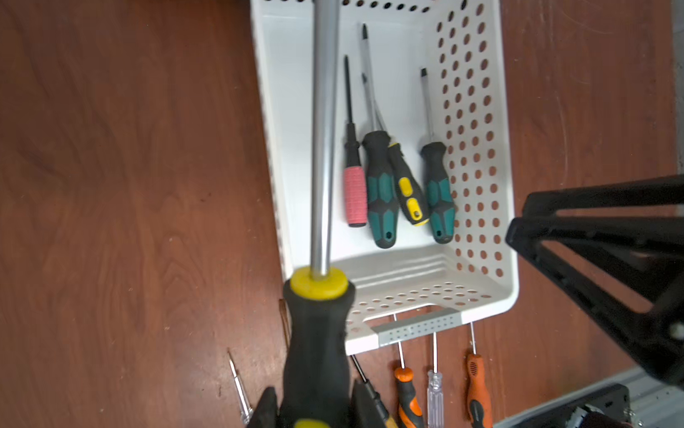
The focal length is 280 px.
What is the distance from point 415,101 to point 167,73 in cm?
24.9

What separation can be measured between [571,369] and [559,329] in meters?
0.06

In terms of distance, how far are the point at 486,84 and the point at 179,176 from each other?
295 mm

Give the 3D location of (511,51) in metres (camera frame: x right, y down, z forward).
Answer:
(0.207, -0.186, 0.384)

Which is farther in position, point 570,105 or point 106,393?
point 570,105

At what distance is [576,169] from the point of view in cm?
42.5

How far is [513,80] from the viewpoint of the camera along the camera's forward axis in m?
0.39

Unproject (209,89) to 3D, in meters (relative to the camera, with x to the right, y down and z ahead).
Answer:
(-0.124, -0.106, 0.257)

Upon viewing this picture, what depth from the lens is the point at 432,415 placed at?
0.32 m

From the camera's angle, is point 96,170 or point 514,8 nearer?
point 96,170

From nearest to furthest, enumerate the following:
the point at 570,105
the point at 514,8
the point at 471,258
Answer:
1. the point at 471,258
2. the point at 514,8
3. the point at 570,105

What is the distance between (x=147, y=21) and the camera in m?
0.24

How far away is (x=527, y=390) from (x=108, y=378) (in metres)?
0.49

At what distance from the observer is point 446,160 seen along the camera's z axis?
0.33m

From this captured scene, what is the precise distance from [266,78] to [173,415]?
283 mm

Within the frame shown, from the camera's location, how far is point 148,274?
0.764 ft

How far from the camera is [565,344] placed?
0.41 meters

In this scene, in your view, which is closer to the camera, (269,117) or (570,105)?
(269,117)

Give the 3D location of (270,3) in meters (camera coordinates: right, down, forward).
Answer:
(-0.067, -0.180, 0.266)

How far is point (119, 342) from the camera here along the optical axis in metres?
0.22

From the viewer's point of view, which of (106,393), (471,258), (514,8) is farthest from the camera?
(514,8)

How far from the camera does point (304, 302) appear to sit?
0.256 feet

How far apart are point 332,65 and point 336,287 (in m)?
0.06
